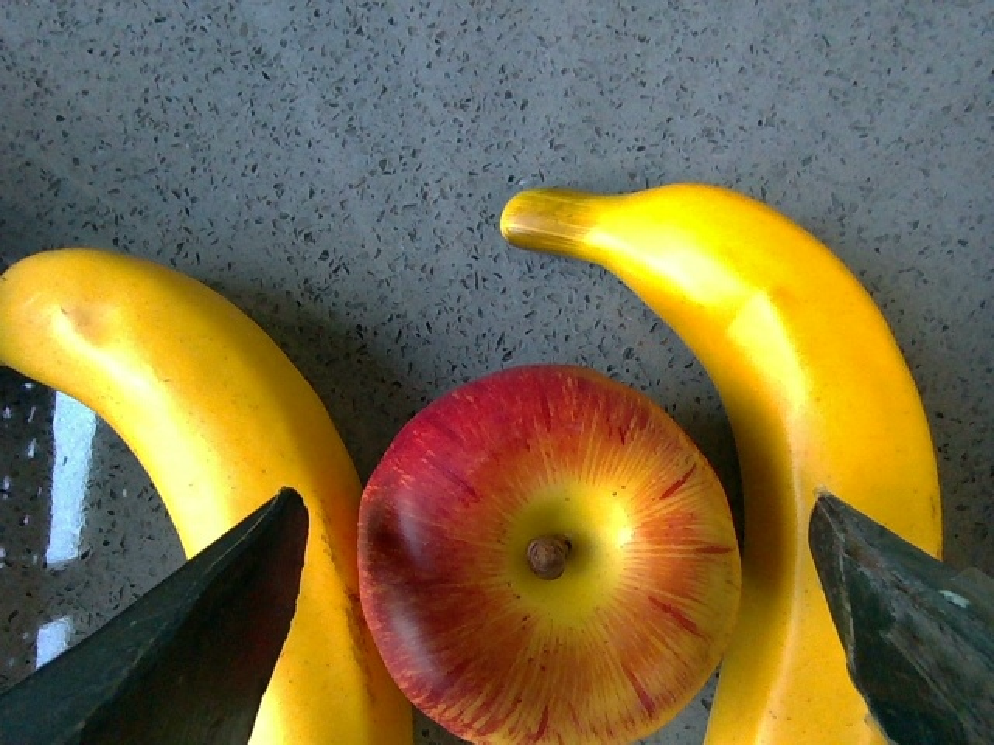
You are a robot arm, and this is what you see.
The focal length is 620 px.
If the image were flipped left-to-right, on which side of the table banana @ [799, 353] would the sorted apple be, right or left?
right
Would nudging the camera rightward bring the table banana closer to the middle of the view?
yes
